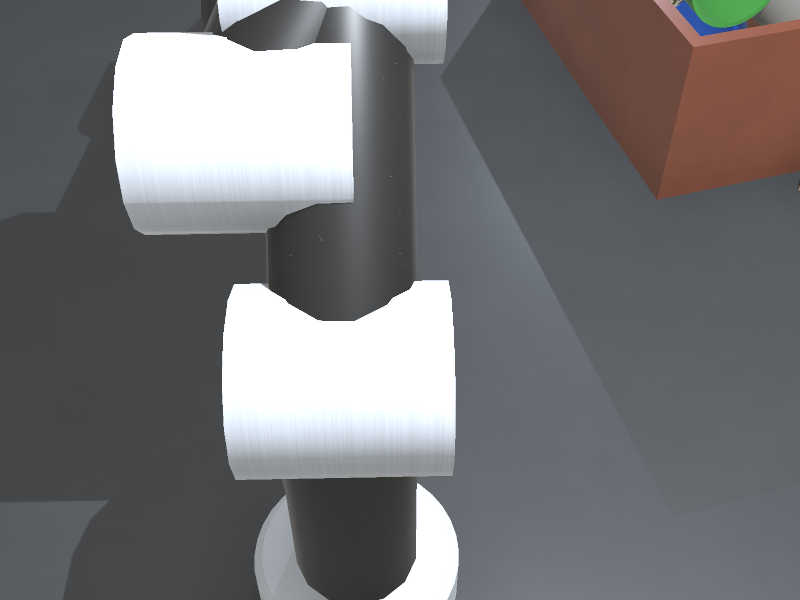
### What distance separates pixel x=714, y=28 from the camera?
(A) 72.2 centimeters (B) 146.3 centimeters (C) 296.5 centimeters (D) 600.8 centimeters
A

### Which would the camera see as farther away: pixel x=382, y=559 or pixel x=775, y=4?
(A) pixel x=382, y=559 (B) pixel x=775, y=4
B

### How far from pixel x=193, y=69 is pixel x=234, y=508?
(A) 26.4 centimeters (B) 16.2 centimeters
A

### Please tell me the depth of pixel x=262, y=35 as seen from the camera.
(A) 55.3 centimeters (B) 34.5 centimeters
B

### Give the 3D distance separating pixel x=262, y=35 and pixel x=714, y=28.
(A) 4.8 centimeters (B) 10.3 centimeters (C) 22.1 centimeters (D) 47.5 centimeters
D

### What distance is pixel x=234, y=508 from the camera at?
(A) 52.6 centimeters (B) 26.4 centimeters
A

